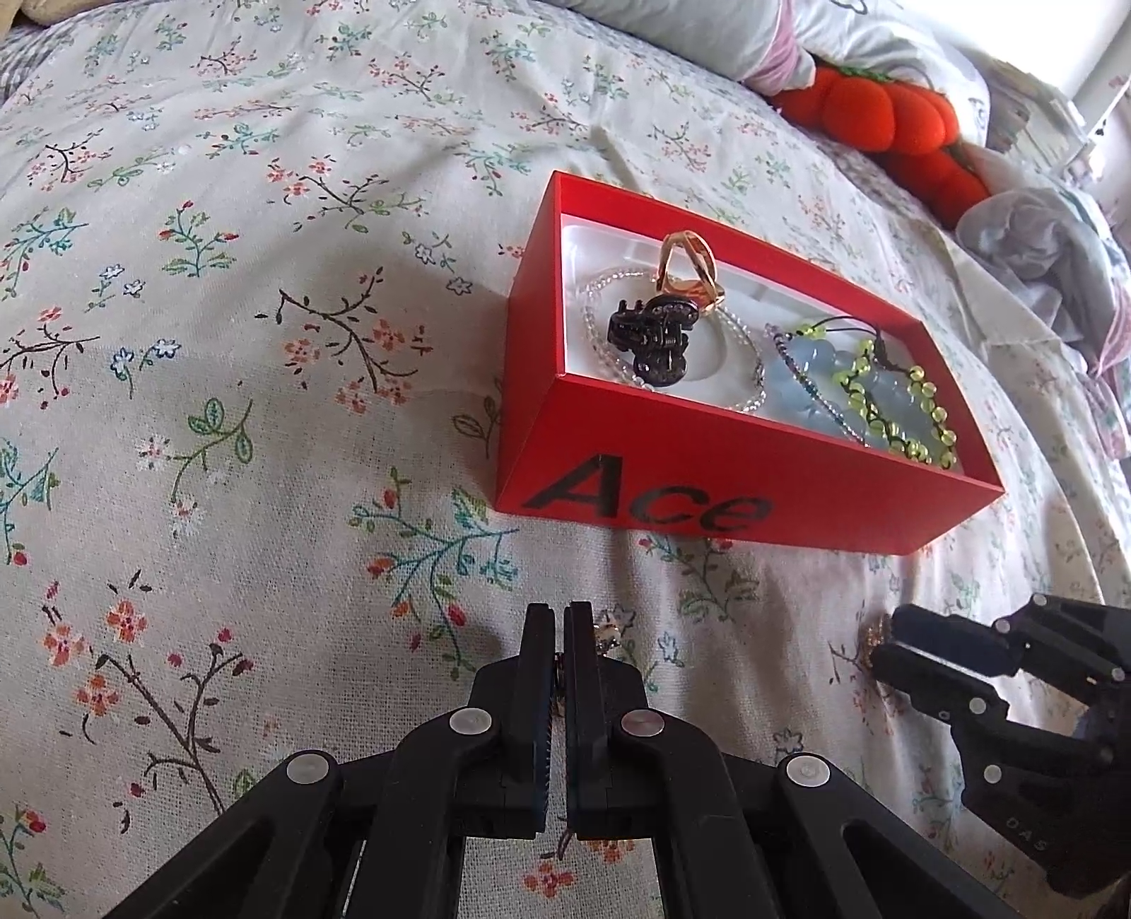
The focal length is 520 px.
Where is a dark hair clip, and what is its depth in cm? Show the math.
Position in the image: (649, 330)
Edges: (608, 327), (687, 345)
Span in the image = √((687 − 608)² + (345 − 327)²) = 81 px
Actual span ≈ 2.2 cm
Depth = focal length × actual span ÷ span in the image = 520 × 2.2 ÷ 81 = 14.1 cm
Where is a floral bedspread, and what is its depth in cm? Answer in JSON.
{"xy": [265, 218], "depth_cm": 15.8}
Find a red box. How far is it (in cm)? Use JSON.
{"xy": [587, 448], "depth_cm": 11.7}
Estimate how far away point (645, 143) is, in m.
0.345
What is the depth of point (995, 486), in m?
0.149
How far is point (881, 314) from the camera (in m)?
0.188
